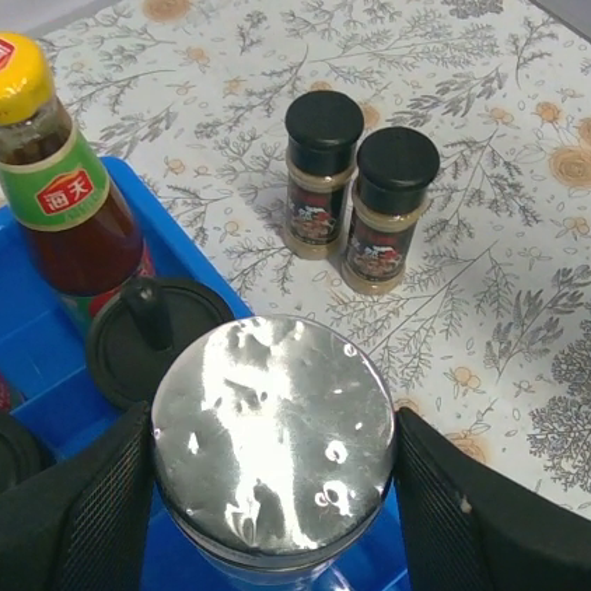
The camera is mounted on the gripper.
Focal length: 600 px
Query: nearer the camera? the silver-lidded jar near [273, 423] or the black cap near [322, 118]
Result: The silver-lidded jar is in front.
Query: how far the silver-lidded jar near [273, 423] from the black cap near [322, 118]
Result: Close to 224mm.
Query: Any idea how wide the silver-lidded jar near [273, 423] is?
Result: About 55mm across.
